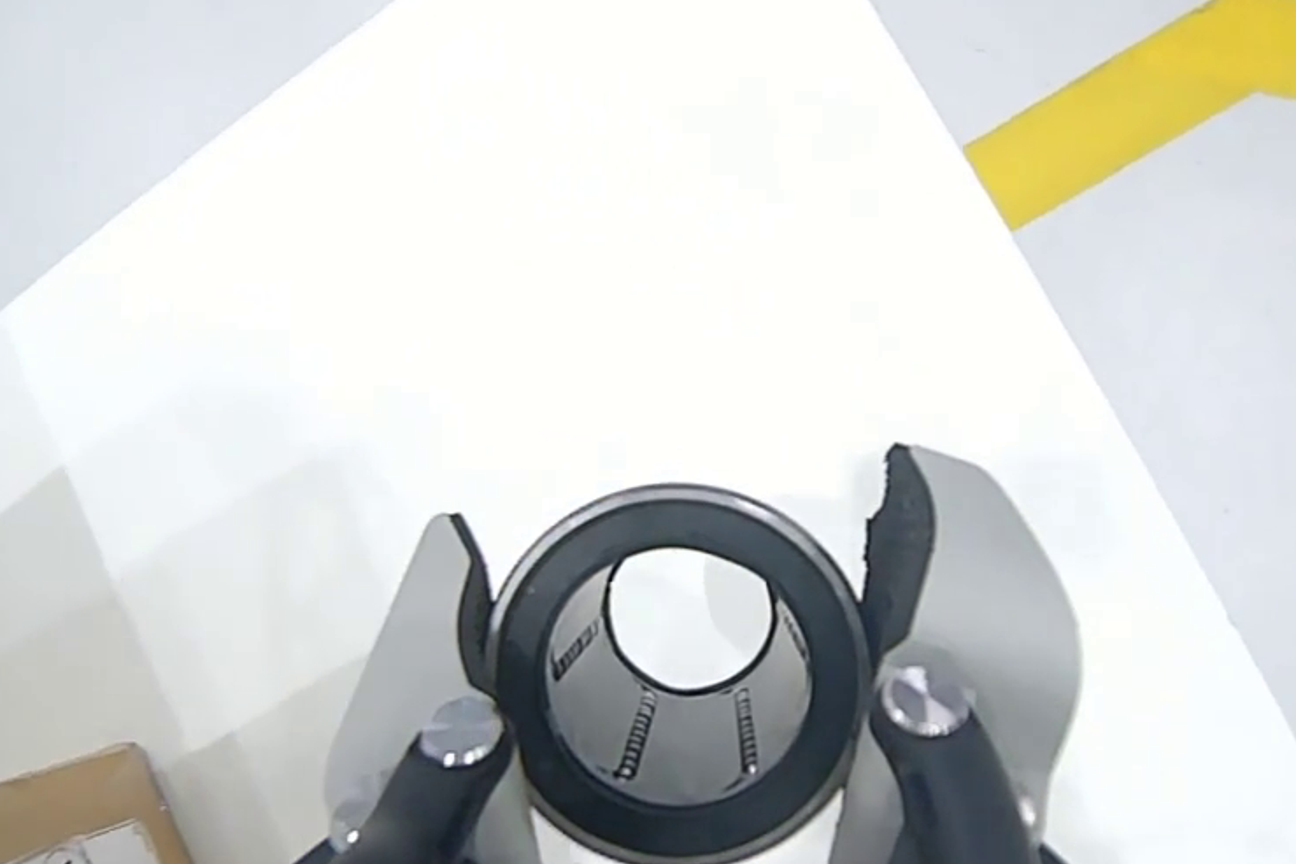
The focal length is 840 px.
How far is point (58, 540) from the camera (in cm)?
31.0
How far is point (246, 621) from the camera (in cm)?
29.3
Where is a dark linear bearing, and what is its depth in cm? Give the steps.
Location: (656, 775)
Edge pixels: (618, 495), (753, 854)
Span in the image = √((753 − 618)² + (854 − 495)²) = 384 px
Real span ≈ 5.0 cm
Distance = focal length × real span ÷ span in the image = 840 × 5.0 ÷ 384 = 10.9 cm
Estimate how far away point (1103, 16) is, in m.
0.792
